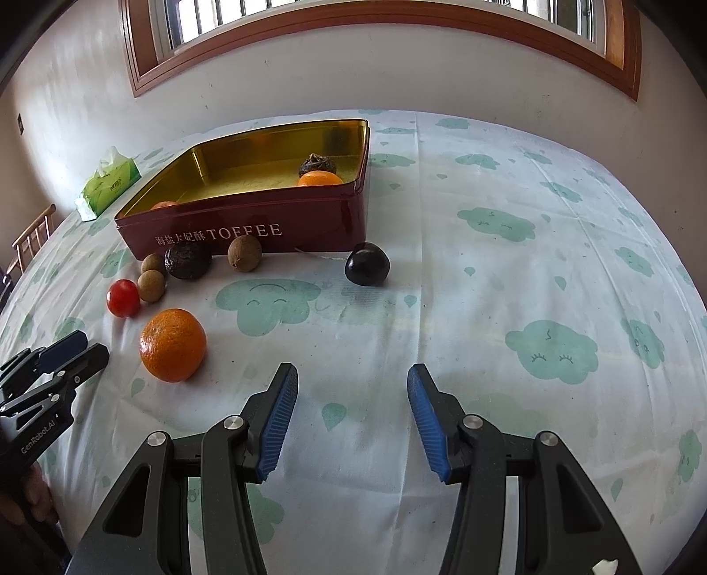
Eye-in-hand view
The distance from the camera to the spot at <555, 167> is 0.299 meters.
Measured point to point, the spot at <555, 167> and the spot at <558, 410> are 0.389 meters apart.
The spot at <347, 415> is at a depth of 0.119 meters.
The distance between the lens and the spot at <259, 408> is 0.083 meters.
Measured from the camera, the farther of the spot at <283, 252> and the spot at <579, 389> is the spot at <283, 252>.
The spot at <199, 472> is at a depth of 0.060 meters.
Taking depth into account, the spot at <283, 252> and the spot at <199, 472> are 0.158 meters apart.
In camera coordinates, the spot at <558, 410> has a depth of 0.106 meters.
